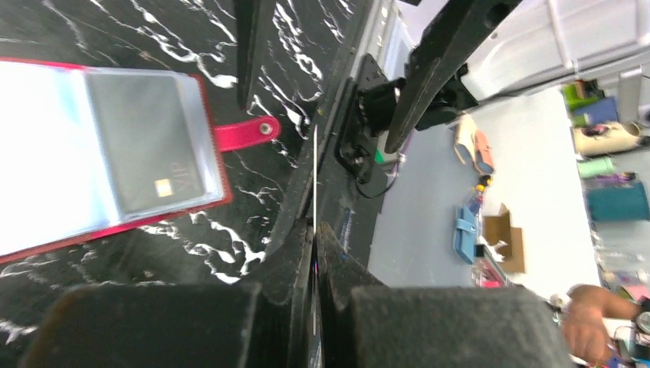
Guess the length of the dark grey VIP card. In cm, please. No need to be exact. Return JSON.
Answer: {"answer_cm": 9}
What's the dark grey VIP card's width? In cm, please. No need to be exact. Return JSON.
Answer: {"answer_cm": 5}
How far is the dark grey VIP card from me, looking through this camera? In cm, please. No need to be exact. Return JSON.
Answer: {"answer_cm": 21}
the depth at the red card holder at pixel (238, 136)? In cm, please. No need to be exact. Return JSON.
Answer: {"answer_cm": 28}
